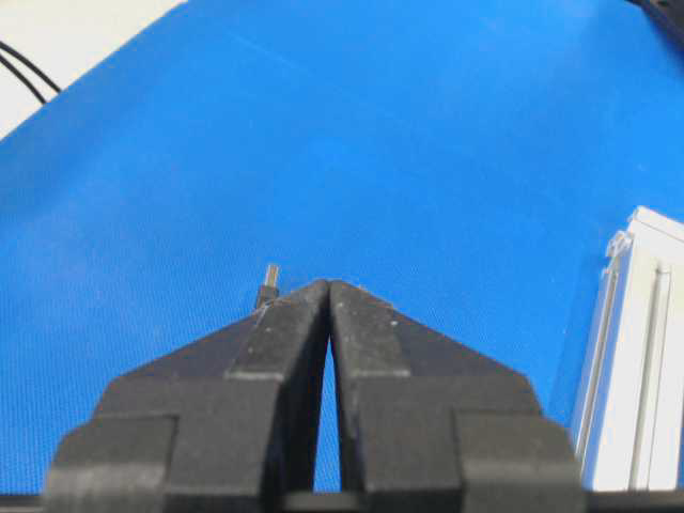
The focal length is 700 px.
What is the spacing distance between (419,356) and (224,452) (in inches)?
1.35

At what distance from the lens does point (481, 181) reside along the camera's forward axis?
0.342 metres

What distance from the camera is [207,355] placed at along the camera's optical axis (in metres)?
0.092

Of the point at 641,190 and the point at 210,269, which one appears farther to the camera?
the point at 641,190

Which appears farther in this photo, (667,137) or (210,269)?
(667,137)

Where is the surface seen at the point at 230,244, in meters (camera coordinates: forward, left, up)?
(0.286, 0.044, 0.009)

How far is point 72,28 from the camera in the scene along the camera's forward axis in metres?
0.372

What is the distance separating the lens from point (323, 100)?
35.6 centimetres

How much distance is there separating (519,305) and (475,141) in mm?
103

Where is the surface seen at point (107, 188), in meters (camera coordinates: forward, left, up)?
(0.292, 0.097, 0.033)

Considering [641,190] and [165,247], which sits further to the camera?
[641,190]

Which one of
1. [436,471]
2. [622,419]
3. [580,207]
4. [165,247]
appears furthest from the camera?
[580,207]

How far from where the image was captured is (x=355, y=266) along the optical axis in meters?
0.291

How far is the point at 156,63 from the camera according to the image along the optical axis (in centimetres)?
34.6

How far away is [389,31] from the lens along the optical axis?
393 mm

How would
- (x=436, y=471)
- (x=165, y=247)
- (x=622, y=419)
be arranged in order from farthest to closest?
(x=165, y=247), (x=622, y=419), (x=436, y=471)

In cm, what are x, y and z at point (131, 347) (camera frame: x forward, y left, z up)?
(24.8, 7.3, -2.9)

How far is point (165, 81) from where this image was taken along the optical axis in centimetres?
34.0

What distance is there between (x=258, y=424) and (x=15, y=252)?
22.4 cm

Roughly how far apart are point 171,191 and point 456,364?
230 millimetres

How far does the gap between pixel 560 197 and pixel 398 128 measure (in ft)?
0.288

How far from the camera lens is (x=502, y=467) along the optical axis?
6.6 centimetres

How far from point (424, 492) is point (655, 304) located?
24.8cm
